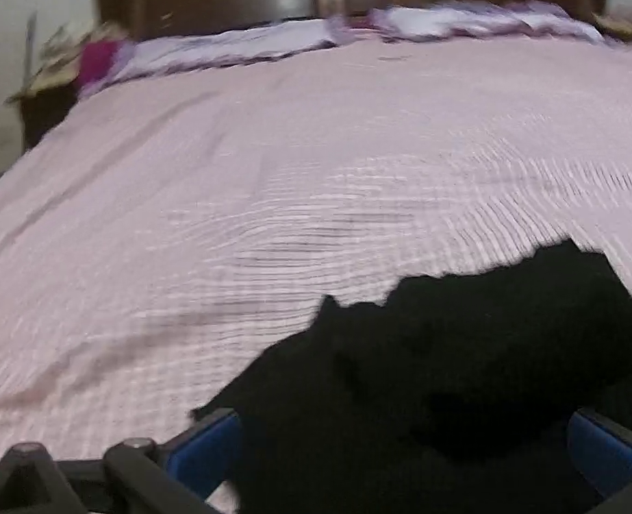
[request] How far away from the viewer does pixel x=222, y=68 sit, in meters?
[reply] 1.310
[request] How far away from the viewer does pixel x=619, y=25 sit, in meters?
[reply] 1.568
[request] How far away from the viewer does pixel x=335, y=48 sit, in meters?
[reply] 1.266
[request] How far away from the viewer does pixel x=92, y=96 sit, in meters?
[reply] 1.257
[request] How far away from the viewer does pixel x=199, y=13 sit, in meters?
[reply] 1.785
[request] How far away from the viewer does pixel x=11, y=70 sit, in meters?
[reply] 1.968
